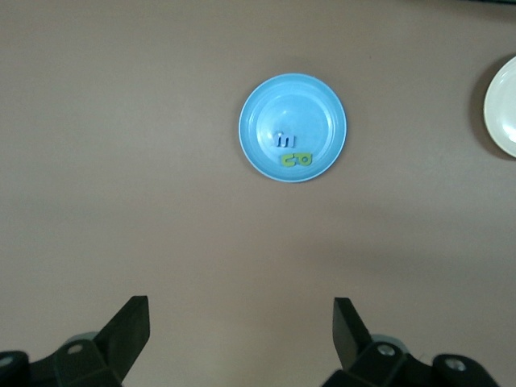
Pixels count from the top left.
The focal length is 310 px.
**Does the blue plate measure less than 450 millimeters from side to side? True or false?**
True

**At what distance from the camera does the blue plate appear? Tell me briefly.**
597 millimeters or so.

